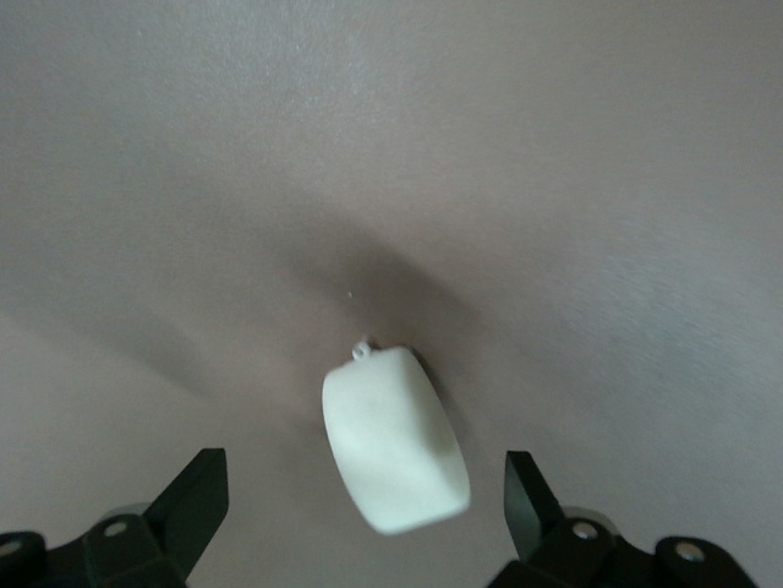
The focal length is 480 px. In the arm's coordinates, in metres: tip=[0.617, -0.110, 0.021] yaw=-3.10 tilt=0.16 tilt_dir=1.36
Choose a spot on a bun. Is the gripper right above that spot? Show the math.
Bun: at (394, 440)
Where the gripper would land: (365, 478)
Gap right in the image ≈ 0.011 m
Gap up in the image ≈ 0.017 m
Image right, in the arm's axes = (cos(yaw), sin(yaw)) = (cos(-3.10), sin(-3.10)) = (-0.999, -0.042)
Image up, in the arm's axes = (-sin(yaw), cos(yaw)) = (0.042, -0.999)
Move = gap right × image right + gap up × image up = 0.011 × (-0.999, -0.042) + 0.017 × (0.042, -0.999) = (-0.010, -0.017) m
Goal = tip + move = (0.617, -0.110) + (-0.010, -0.017) = (0.607, -0.127) m
Distance to move = √((-0.010)² + (-0.017)²) = 0.01972 m
Lined up (within 0.02 m)? 0.01972 < 0.02, so yes
